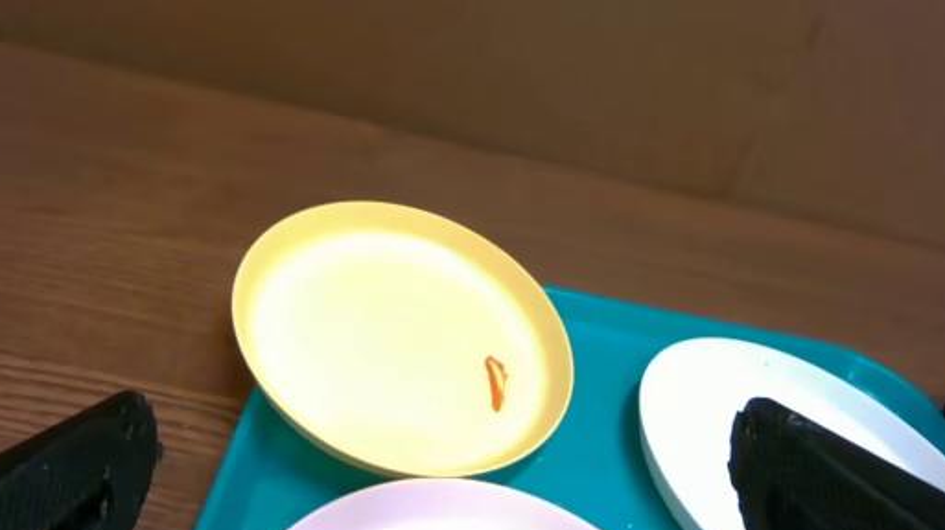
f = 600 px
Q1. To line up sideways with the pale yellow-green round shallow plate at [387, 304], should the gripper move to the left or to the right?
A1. Left.

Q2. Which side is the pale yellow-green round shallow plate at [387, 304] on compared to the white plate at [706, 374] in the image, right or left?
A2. Left.

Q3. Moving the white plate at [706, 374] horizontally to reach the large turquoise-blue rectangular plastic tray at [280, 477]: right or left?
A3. Left.

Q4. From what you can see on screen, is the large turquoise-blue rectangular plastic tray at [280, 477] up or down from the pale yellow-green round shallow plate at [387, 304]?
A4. Down.

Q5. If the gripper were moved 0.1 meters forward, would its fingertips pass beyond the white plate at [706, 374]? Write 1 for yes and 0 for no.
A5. 0

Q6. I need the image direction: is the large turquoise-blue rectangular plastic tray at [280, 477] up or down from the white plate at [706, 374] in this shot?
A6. Down.

